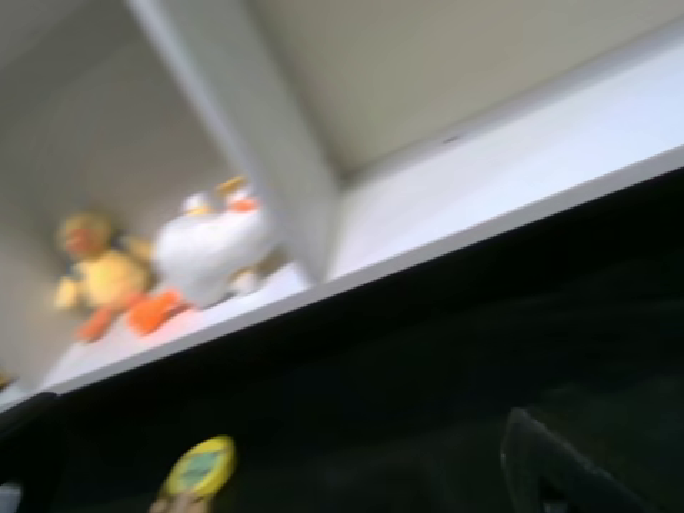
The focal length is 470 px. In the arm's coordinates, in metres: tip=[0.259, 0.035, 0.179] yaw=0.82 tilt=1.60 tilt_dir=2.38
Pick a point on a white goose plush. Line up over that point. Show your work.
White goose plush: at (213, 245)
Where the gripper would land: below the picture
Offset right in the picture ≈ -0.096 m
Offset up in the picture ≈ 0.251 m
Picture right, in the arm's axes = (cos(yaw), sin(yaw)) = (cos(0.82), sin(0.82)) = (0.682, 0.731)
Picture up, in the arm's axes = (-sin(yaw), cos(yaw)) = (-0.731, 0.682)
Move = offset right × picture right + offset up × picture up = -0.096 × (0.682, 0.731) + 0.251 × (-0.731, 0.682) = (-0.249, 0.101) m
Target = tip + move = (0.259, 0.035) + (-0.249, 0.101) = (0.010, 0.136) m
Distance to move = √((-0.249)² + 0.101²) = 0.269 m
Lined up to begin with (within 0.02 m)? 0.269 ≥ 0.02, so no
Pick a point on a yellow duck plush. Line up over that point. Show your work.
Yellow duck plush: at (104, 285)
Where the gripper would land: below the picture
Offset right in the picture ≈ -0.256 m
Offset up in the picture ≈ 0.340 m
Picture right, in the arm's axes = (cos(yaw), sin(yaw)) = (cos(0.82), sin(0.82)) = (0.682, 0.731)
Picture up, in the arm's axes = (-sin(yaw), cos(yaw)) = (-0.731, 0.682)
Move = offset right × picture right + offset up × picture up = -0.256 × (0.682, 0.731) + 0.340 × (-0.731, 0.682) = (-0.423, 0.045) m
Target = tip + move = (0.259, 0.035) + (-0.423, 0.045) = (-0.164, 0.080) m
Distance to move = √((-0.423)² + 0.045²) = 0.425 m
Lined up to begin with (within 0.02 m)? 0.425 ≥ 0.02, so no
